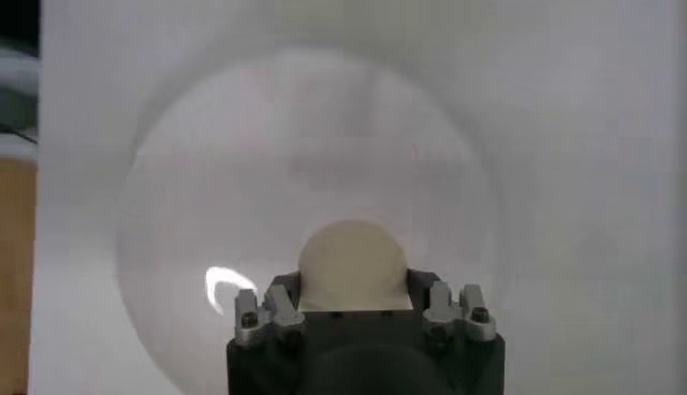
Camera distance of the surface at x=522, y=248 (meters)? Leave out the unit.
0.328
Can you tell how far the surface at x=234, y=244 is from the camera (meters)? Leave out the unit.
0.306
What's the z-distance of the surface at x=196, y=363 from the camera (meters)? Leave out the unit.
0.293
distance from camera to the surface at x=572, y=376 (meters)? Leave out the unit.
0.330
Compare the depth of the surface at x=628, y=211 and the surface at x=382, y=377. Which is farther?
surface at x=628, y=211
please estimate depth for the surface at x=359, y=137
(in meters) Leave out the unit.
0.313
